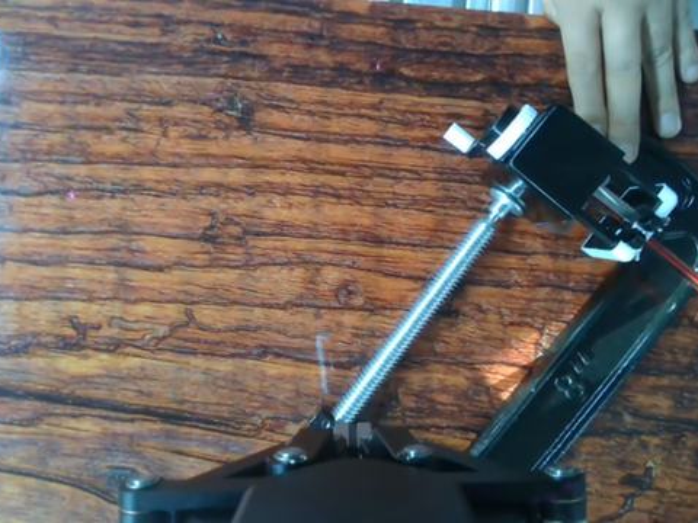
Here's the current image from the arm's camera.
camera-to-spot at pixel (444, 188) distance (cm) ... 40.4
the spot at pixel (361, 374) camera distance (cm) ... 38.9
the spot at pixel (227, 333) distance from viewpoint (cm) ... 40.8
